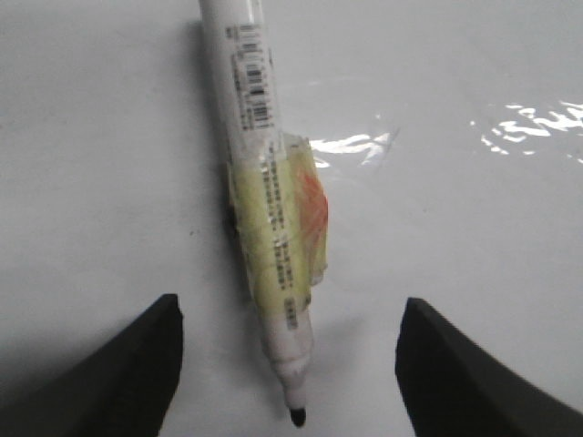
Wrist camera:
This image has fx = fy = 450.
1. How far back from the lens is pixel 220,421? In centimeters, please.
15.7cm
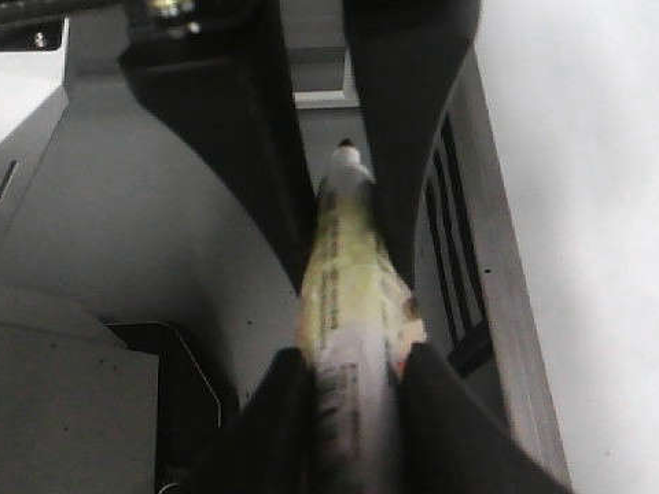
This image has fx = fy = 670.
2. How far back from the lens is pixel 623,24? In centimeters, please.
26.9cm
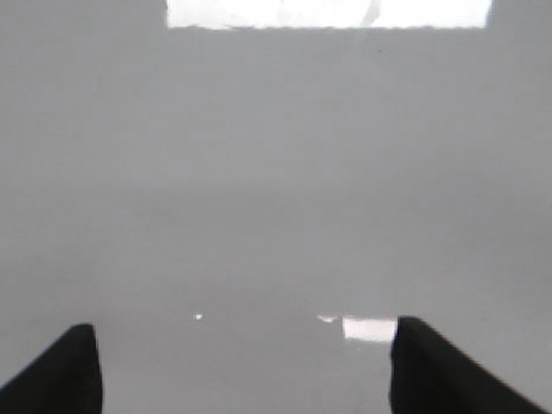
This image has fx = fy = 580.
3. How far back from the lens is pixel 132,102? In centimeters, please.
31.9cm
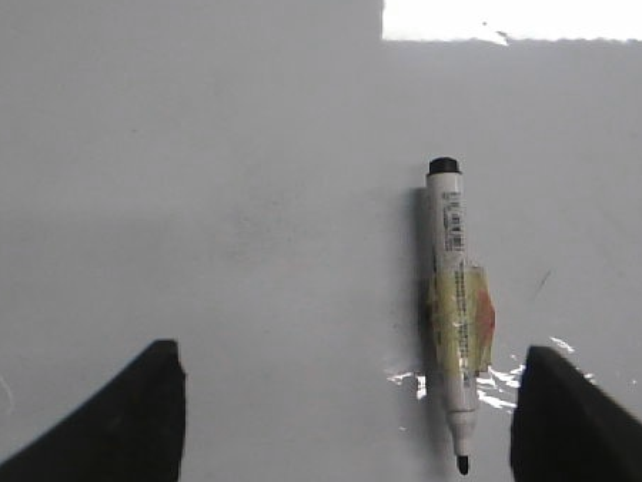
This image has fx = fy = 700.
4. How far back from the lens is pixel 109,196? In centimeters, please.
31.9cm
